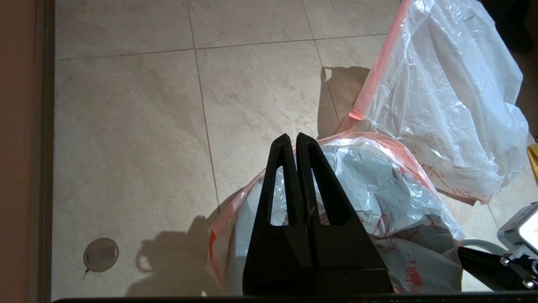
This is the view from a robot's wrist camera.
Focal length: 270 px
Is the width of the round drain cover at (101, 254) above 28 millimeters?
Yes

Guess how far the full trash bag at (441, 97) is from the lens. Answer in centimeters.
44.4 centimeters

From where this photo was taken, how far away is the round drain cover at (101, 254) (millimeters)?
505 millimeters

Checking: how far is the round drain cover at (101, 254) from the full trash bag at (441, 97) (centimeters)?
66.1 centimeters

